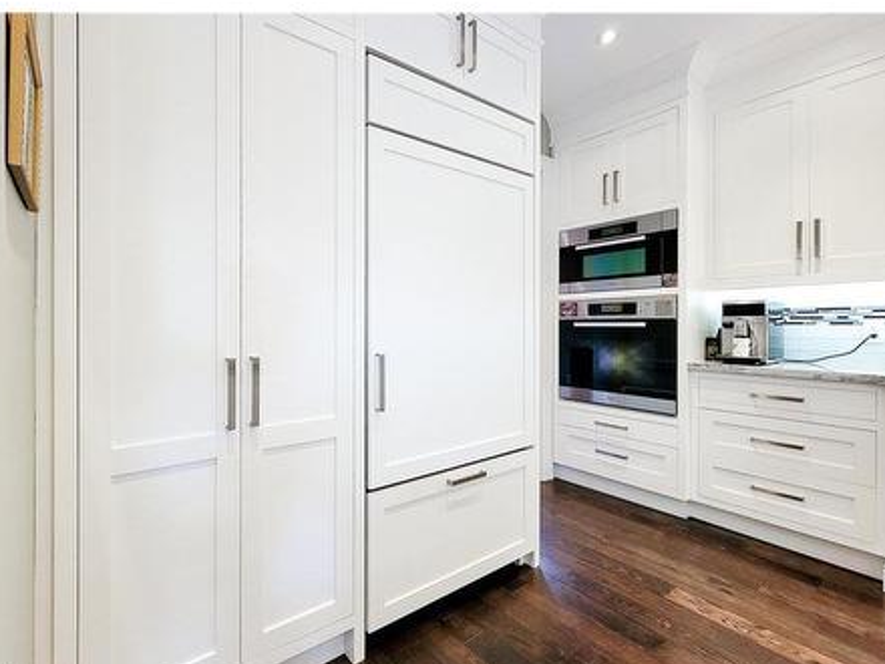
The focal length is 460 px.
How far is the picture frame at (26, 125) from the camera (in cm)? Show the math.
Edges: (23, 13), (23, 206)
Real size ≈ 28.0 cm
Apparent size = 206 - 13 = 193 px
Distance = focal length × real size / apparent size = 460 × 28.0 / 193 = 66.7 cm
